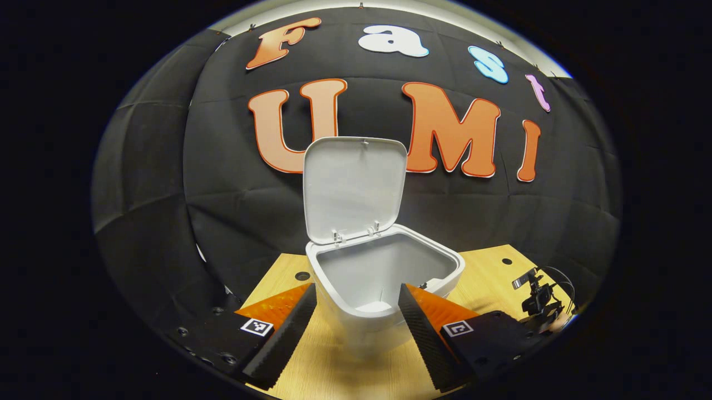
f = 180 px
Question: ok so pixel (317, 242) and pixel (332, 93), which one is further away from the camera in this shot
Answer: pixel (332, 93)

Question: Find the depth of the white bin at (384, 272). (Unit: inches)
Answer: 17.6

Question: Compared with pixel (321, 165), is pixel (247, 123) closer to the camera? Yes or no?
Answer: no

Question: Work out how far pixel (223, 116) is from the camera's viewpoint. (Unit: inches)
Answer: 17.1

